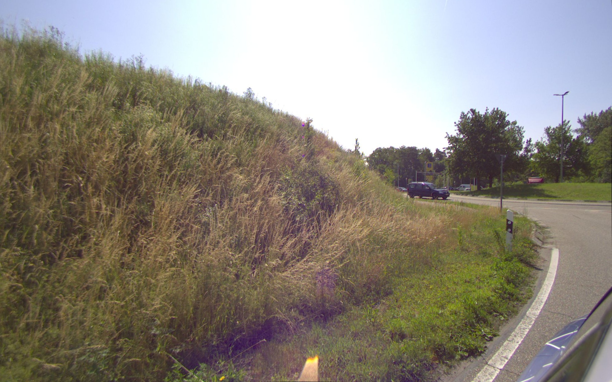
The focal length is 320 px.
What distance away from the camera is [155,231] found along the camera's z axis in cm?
389

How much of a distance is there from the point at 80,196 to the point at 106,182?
54 centimetres

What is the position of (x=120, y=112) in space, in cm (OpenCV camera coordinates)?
(-398, -158, 694)

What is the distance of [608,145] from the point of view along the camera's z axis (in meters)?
58.5

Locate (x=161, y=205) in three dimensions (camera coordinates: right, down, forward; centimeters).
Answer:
(-199, 25, 448)

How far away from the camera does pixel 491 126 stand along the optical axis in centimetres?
3768

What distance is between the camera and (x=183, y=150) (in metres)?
6.64

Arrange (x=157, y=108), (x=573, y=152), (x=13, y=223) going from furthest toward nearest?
(x=573, y=152)
(x=157, y=108)
(x=13, y=223)

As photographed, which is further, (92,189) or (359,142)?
(359,142)

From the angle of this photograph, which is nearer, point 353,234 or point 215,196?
point 215,196

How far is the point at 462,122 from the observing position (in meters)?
38.0

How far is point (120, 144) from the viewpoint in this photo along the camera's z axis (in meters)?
5.80

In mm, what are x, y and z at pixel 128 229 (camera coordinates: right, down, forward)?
(-2456, 578, 4481)

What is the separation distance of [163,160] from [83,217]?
222 cm

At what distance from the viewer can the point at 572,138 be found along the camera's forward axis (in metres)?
42.6

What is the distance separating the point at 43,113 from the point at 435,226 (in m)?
9.48

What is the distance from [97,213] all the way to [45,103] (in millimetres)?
2868

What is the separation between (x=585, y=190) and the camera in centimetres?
2967

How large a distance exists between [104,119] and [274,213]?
12.7 feet

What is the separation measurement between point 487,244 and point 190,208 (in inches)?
290

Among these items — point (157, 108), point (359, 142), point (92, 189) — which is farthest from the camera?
point (359, 142)

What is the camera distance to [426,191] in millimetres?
32089

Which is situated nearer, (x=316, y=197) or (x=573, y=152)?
(x=316, y=197)
